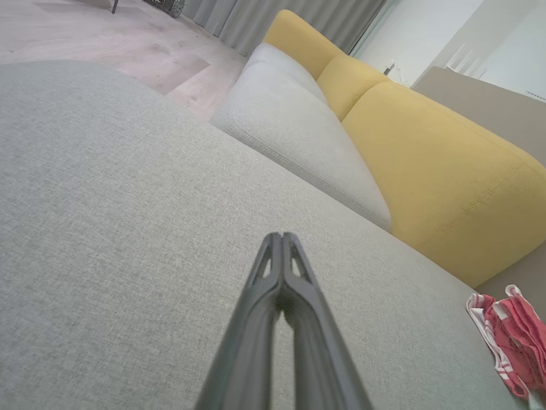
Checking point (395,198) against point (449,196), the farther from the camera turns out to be point (395,198).
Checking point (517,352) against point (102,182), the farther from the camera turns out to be point (517,352).
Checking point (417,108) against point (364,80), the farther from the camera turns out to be point (364,80).
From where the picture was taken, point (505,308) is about 39.8 cm away.
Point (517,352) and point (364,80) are 160.0 cm apart.
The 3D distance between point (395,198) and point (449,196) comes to 18.3 cm.
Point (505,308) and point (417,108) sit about 86.9 cm from each other.
